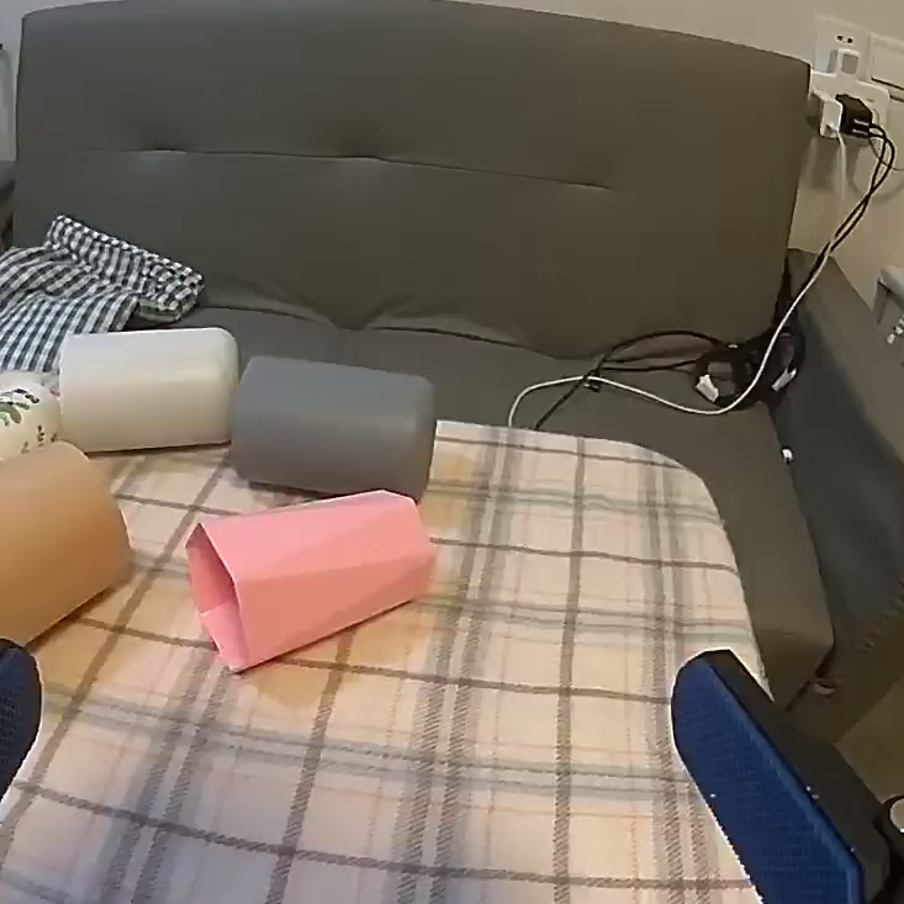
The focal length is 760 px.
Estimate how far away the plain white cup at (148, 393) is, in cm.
44.1
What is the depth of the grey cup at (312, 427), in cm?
38.6
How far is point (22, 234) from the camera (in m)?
1.111
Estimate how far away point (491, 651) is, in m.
0.330
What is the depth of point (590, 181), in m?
0.894
